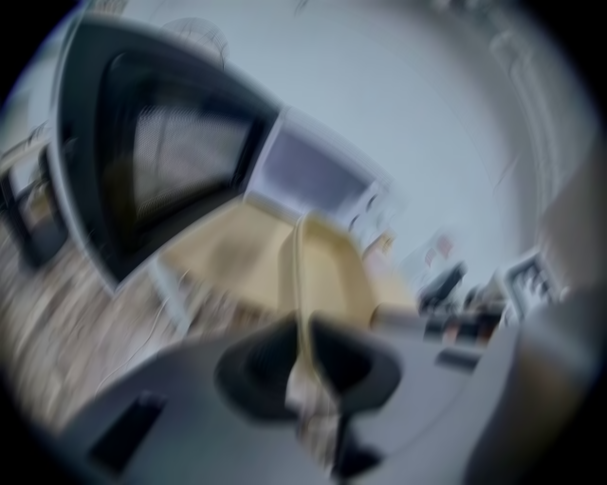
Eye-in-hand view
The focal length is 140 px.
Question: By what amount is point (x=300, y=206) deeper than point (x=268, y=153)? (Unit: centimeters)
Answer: 9.8 cm

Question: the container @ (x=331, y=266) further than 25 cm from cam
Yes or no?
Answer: No

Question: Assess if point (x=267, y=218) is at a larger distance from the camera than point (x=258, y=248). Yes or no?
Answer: Yes

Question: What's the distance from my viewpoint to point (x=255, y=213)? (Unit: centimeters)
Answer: 38.3 cm

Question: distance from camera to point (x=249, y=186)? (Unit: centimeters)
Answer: 38.3 cm

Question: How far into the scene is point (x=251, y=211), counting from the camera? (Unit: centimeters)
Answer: 38.1 cm

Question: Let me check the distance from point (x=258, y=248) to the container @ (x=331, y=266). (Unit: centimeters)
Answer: 17.6 cm

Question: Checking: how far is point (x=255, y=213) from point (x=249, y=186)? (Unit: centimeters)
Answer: 8.5 cm

